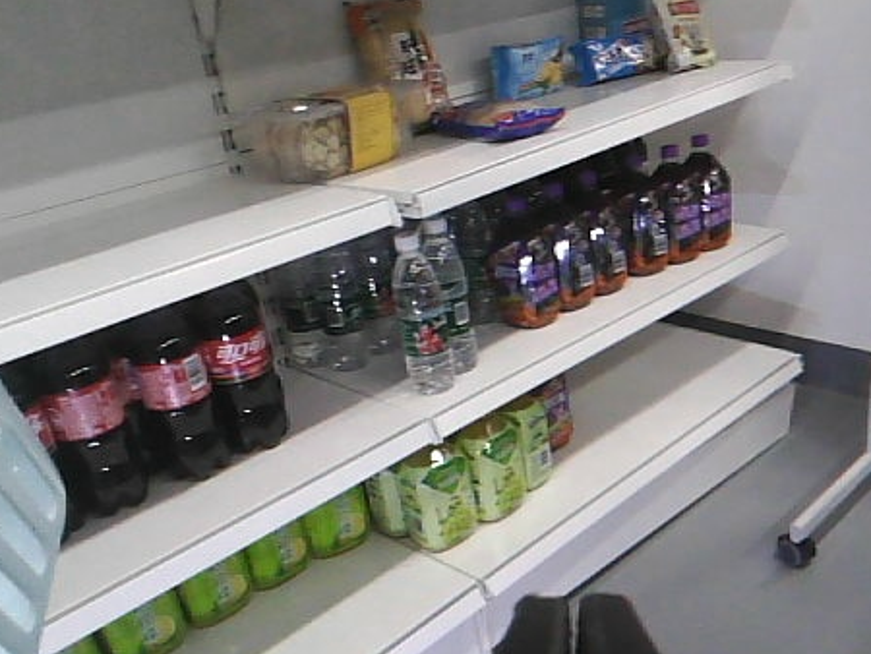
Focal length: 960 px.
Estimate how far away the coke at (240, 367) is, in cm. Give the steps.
True size ≈ 7.4 cm
Endpoints: (209, 375), (271, 360)
Size in the image = √((271 - 209)² + (375 - 360)²) = 64 px
Distance = focal length × true size / size in the image = 960 × 7.4 / 64 = 111.0 cm
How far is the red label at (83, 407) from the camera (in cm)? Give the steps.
True size ≈ 5.3 cm
Endpoints: (78, 390), (93, 436)
Size in the image = √((93 - 78)² + (436 - 390)²) = 48 px
Distance = focal length × true size / size in the image = 960 × 5.3 / 48 = 106.0 cm
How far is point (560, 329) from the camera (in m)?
1.491
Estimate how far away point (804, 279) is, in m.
2.061
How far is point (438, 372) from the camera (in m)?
1.319
